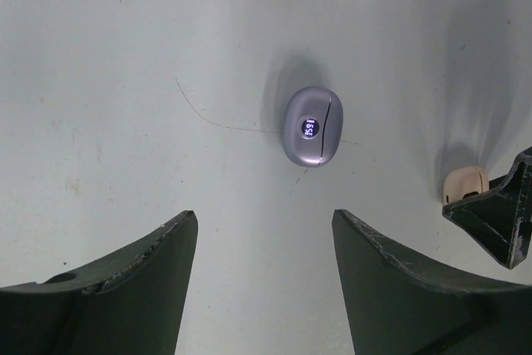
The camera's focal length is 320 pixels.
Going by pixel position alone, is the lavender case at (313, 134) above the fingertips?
Yes.
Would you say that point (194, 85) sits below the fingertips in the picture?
No.
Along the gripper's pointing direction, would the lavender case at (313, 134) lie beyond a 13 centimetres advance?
No.
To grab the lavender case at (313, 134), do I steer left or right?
right
